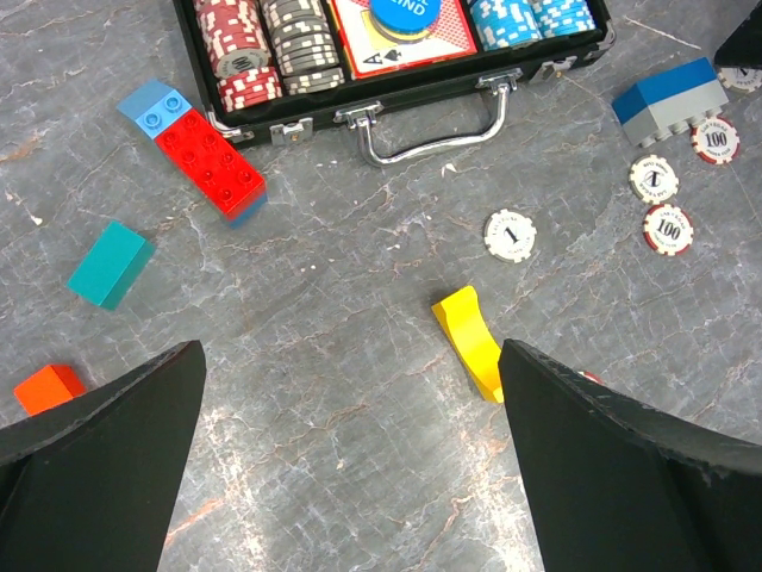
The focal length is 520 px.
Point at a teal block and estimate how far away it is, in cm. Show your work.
Pixel: (110, 268)
Opposite edges: (88, 299), (135, 232)
Size in pixels = sqrt((135 - 88)^2 + (299 - 232)^2) = 82 px
Real size ≈ 4.9 cm
Depth = focal length * real size / size in pixels = 520 * 4.9 / 82 = 31.1 cm
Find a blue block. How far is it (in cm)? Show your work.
Pixel: (155, 104)
Opposite edges: (135, 122), (174, 89)
Size in pixels = sqrt((174 - 135)^2 + (122 - 89)^2) = 51 px
Real size ≈ 3.1 cm
Depth = focal length * real size / size in pixels = 520 * 3.1 / 51 = 31.6 cm
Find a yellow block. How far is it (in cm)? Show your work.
Pixel: (456, 310)
Opposite edges: (459, 356), (493, 339)
Size in pixels = sqrt((493 - 459)^2 + (356 - 339)^2) = 38 px
Real size ≈ 2.6 cm
Depth = focal length * real size / size in pixels = 520 * 2.6 / 38 = 35.6 cm
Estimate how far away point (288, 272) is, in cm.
35.3
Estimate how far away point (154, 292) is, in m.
0.341
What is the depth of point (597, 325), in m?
0.372
